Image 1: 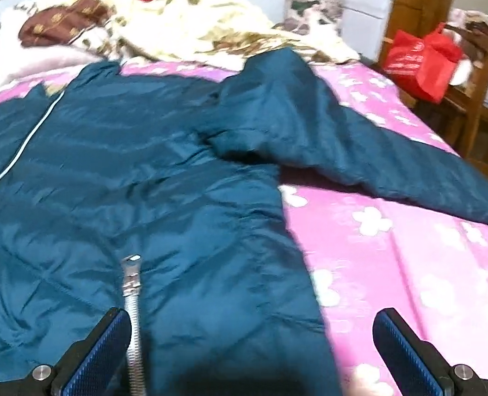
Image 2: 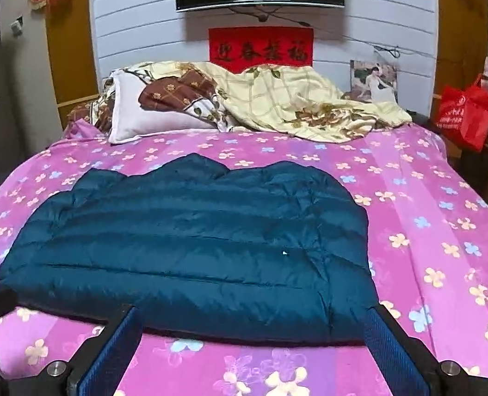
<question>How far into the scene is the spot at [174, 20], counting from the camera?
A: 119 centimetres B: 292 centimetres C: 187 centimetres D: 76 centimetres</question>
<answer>A</answer>
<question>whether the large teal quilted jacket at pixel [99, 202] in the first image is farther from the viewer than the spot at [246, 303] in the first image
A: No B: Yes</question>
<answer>B</answer>
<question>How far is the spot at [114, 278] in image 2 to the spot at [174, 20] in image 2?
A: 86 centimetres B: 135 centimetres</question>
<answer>B</answer>
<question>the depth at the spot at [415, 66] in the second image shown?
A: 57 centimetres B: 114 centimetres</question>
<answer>B</answer>
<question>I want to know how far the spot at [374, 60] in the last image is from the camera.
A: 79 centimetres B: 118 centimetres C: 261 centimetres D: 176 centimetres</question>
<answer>B</answer>
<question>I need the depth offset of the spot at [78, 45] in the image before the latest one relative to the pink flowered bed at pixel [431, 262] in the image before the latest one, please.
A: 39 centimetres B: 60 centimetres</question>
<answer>A</answer>
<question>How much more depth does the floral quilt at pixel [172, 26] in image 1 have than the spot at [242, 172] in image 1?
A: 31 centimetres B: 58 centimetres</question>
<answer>B</answer>
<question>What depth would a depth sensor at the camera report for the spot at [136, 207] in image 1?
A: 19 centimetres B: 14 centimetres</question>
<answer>A</answer>
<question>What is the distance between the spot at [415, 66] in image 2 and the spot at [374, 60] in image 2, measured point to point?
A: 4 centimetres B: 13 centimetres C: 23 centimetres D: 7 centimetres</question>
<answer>C</answer>
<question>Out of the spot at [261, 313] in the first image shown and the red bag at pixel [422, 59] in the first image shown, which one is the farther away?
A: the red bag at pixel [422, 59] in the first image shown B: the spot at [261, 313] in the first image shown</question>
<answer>A</answer>
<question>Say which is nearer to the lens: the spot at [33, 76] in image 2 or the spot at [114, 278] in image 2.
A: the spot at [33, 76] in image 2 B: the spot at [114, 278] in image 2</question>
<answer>B</answer>
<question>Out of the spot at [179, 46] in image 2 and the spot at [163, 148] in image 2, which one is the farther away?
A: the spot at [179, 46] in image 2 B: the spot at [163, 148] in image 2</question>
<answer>A</answer>
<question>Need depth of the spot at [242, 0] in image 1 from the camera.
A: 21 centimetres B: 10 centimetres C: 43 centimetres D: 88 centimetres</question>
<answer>D</answer>
